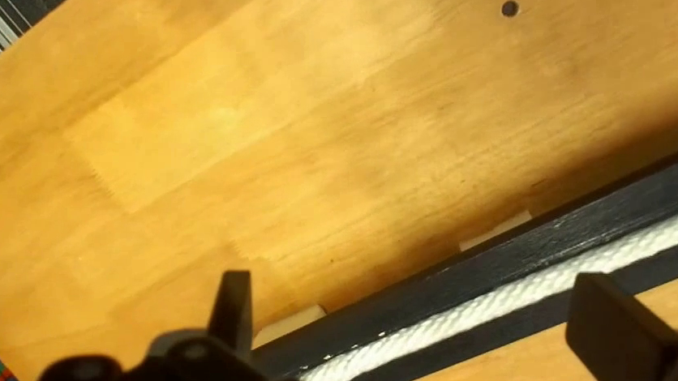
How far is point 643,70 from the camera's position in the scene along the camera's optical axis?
0.366 meters

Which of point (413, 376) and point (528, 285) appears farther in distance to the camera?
point (413, 376)

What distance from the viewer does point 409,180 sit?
1.352ft

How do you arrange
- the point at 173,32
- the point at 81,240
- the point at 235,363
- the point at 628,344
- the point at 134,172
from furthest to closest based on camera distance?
the point at 81,240 > the point at 134,172 > the point at 173,32 > the point at 628,344 > the point at 235,363

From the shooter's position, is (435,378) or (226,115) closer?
(226,115)

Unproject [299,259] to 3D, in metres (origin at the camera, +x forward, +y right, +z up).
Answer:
(0.448, -0.030, -0.053)

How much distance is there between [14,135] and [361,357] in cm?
30.6

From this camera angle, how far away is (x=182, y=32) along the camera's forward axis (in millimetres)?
395

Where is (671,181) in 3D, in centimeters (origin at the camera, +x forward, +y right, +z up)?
(33.3, 17.8, 0.4)

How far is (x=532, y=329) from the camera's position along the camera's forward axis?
14.78 inches

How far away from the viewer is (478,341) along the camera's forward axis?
1.256ft

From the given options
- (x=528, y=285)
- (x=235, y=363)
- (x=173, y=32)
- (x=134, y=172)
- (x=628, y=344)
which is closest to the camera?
(x=235, y=363)

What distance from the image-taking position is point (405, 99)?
39.2 cm

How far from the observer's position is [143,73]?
409 mm

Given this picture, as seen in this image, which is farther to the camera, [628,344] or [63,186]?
[63,186]

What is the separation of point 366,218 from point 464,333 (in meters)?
0.104

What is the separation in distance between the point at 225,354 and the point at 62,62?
0.369 metres

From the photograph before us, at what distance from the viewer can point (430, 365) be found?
0.395 m

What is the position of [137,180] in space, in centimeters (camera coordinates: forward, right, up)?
(44.1, -15.2, 0.8)

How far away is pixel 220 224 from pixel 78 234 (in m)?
0.122

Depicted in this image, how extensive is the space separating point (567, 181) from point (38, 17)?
44.73 inches

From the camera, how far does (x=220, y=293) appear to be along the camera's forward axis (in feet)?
0.453

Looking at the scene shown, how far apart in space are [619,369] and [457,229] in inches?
11.17
